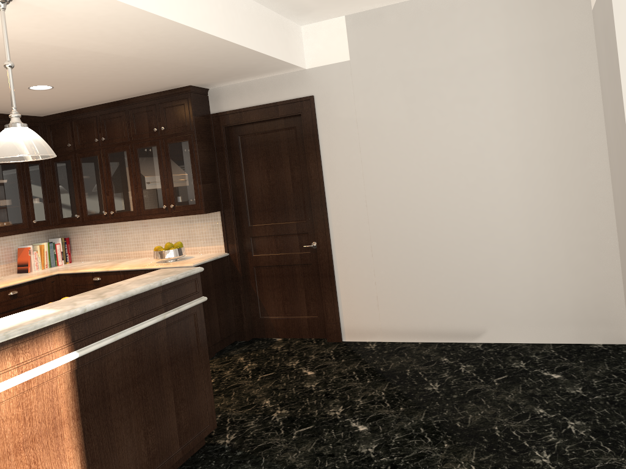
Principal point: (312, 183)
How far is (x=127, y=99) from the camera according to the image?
5507 millimetres

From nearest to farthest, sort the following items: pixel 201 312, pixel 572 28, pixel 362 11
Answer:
pixel 201 312
pixel 572 28
pixel 362 11

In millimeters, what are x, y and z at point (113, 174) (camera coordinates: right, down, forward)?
(-2093, -97, 5660)

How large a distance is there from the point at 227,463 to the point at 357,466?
76cm

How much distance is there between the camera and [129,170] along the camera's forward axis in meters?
5.57

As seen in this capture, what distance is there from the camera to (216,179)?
5.48 m

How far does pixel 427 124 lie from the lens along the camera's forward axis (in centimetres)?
467

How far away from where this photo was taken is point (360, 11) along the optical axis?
191 inches

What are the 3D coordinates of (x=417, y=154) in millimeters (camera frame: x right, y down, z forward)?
(917, -257, 4721)

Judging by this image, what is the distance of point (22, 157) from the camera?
2.72 m

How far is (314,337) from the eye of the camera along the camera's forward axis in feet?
17.3

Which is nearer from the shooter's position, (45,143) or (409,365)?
(45,143)

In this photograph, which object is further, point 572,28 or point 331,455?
point 572,28

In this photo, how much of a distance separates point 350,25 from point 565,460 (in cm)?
369

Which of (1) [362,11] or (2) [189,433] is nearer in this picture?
(2) [189,433]

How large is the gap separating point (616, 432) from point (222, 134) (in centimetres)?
405

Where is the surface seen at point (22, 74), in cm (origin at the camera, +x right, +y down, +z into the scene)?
(-219, -82, 406)

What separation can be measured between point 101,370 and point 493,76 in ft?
11.8

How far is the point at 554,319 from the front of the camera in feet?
14.3

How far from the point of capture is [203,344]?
3292 mm

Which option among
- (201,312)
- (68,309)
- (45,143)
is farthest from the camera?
(201,312)

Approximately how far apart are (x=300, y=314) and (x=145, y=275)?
7.90ft

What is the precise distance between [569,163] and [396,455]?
8.63 feet
